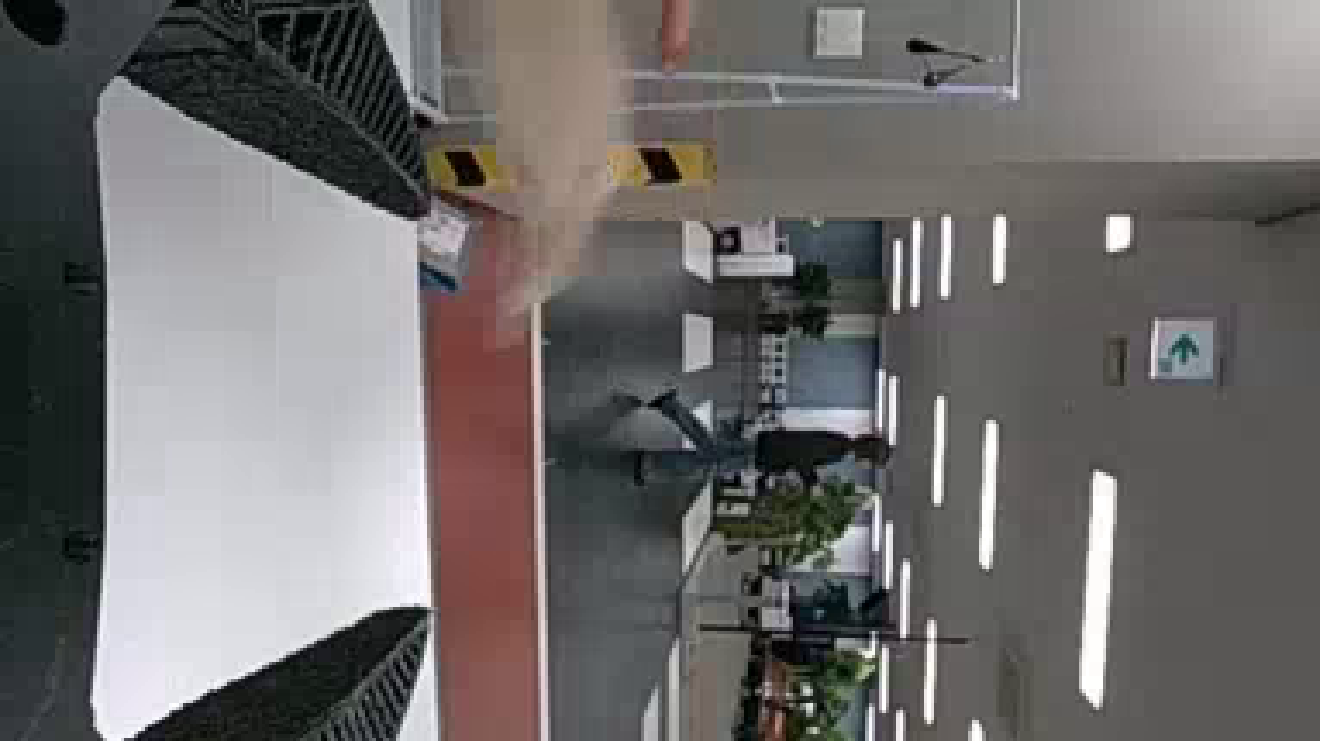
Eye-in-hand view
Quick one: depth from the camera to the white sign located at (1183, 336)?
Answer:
~2795mm
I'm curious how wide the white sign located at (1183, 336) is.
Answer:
~221mm
